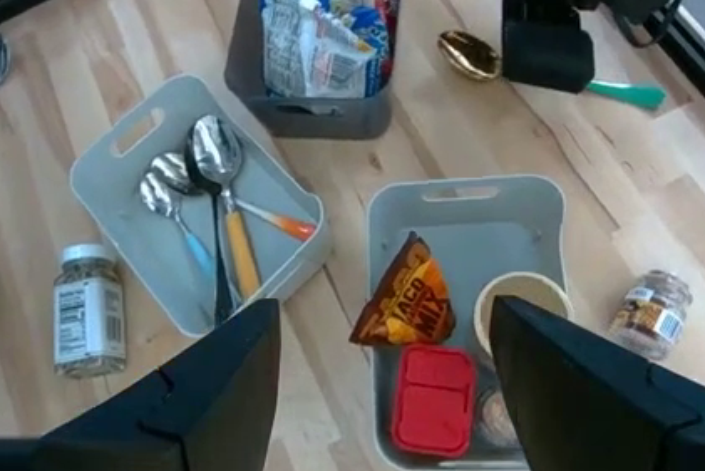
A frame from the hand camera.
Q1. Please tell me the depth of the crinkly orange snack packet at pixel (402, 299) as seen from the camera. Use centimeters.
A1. 37.2cm

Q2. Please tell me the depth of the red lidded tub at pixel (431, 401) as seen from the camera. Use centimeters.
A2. 34.2cm

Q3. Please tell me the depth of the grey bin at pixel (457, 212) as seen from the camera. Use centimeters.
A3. 43.7cm

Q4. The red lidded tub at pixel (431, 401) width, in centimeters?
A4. 5.1cm

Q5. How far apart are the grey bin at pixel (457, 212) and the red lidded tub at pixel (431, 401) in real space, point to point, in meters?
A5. 0.159m

